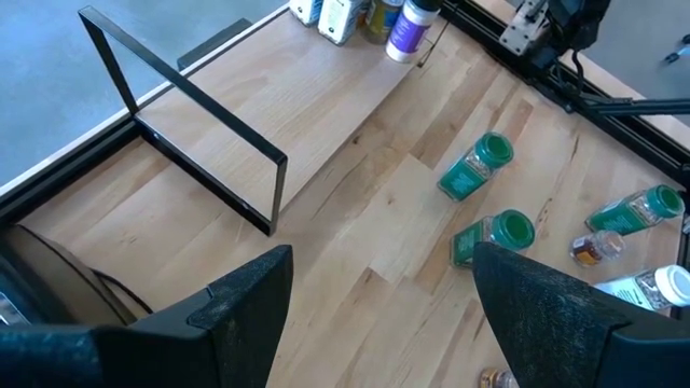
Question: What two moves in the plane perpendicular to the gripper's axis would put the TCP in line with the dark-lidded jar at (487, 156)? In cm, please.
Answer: right 15.5 centimeters, then down 4.1 centimeters

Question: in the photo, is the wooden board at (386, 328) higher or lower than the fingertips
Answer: lower

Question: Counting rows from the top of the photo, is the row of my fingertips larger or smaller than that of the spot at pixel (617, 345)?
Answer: smaller

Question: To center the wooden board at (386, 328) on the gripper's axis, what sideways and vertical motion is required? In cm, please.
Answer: right 3.4 centimeters, then down 22.4 centimeters

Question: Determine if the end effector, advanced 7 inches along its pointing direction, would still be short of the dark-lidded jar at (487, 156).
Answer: yes

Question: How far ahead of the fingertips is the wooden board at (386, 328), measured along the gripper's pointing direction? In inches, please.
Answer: approx. 9.0 inches

